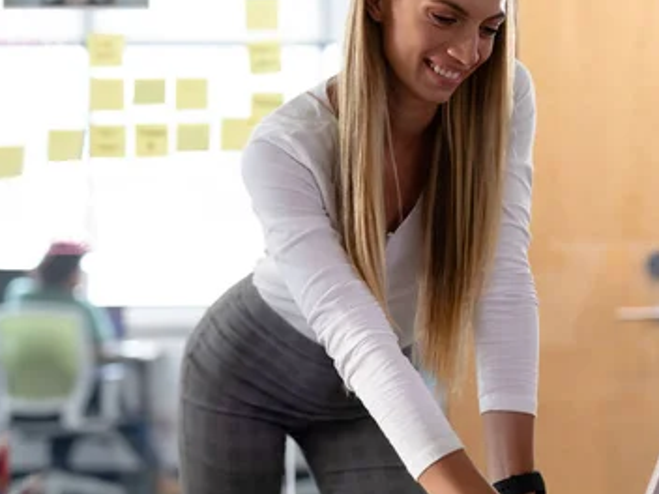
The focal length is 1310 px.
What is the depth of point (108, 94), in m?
3.314
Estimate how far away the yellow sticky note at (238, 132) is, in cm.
330.3
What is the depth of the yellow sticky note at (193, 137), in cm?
331.1
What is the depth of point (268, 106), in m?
3.314
